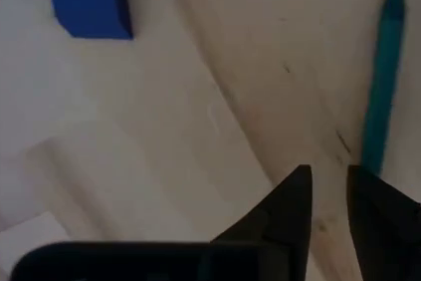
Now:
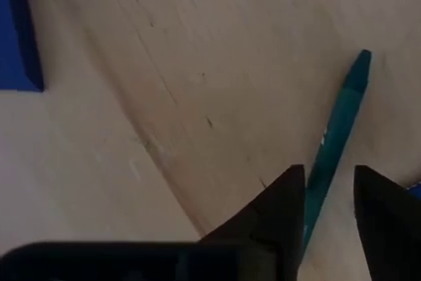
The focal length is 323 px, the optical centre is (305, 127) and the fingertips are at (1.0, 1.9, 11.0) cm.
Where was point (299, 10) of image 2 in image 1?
out of view
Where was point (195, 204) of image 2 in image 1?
[270, 158]
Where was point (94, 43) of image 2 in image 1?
out of view
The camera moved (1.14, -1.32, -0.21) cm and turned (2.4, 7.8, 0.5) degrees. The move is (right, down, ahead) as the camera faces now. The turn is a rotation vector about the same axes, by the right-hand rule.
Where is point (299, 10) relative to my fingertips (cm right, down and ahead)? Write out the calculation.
In image 1: out of view, so can't triangulate
Depth ≈ 10.2 cm
Right of the camera = (x - centre x) × depth / focal length = (299 - 305) × 10.2 / 323 = -0.2 cm
Down from the camera = (y - centre y) × depth / focal length = (10 - 127) × 10.2 / 323 = -3.7 cm
From the fingertips = (right, down, depth) - fingertips = (-0.2, -3.7, 10.2) - (1.0, 1.9, 11.0) = (-1.2, -5.6, -0.8) cm
If I closed now, would that point be between the fingertips? no
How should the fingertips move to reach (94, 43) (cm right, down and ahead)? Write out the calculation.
In image 1: out of view, so can't triangulate
Depth ≈ 10.0 cm
Right of the camera = (x - centre x) × depth / focal length = (94 - 305) × 10.0 / 323 = -6.5 cm
Down from the camera = (y - centre y) × depth / focal length = (43 - 127) × 10.0 / 323 = -2.6 cm
From the fingertips = (right, down, depth) - fingertips = (-6.5, -2.6, 10.0) - (1.0, 1.9, 11.0) = (-7.5, -4.5, -1.0) cm
If I closed now, would that point be between the fingertips? no
